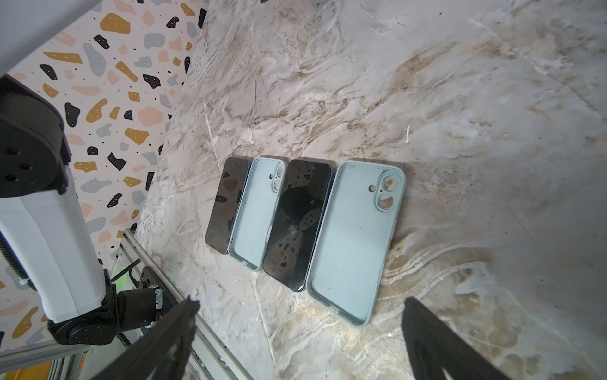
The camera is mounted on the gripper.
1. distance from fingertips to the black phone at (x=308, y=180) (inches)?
7.3 inches
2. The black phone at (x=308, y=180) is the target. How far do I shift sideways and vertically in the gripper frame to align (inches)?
0.6 inches right, 1.0 inches down
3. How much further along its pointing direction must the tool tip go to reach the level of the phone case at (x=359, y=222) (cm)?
12.5 centimetres
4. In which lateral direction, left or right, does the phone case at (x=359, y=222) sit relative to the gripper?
right
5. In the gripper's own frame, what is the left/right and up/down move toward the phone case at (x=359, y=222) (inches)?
2.6 inches right, 1.8 inches down
